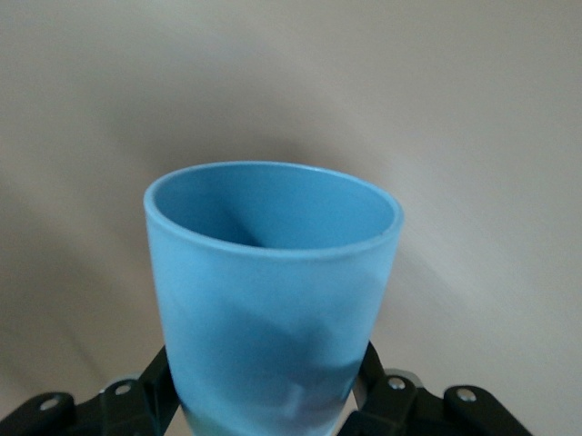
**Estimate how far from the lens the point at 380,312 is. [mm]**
200 mm

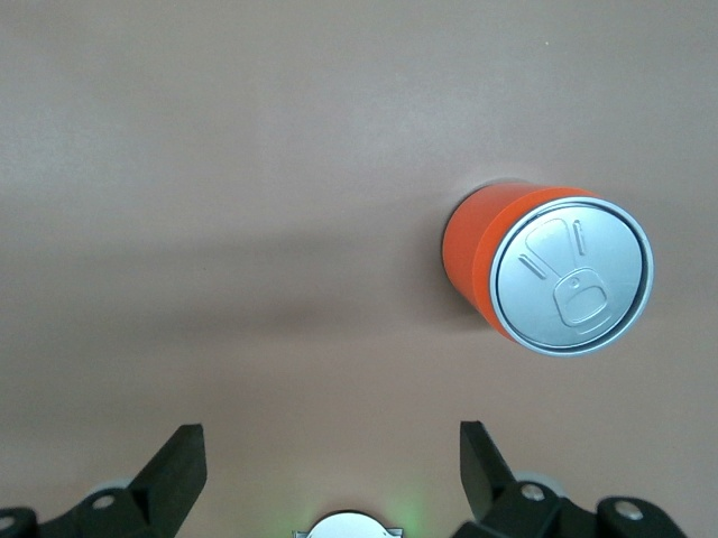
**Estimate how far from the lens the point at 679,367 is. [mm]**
670 mm

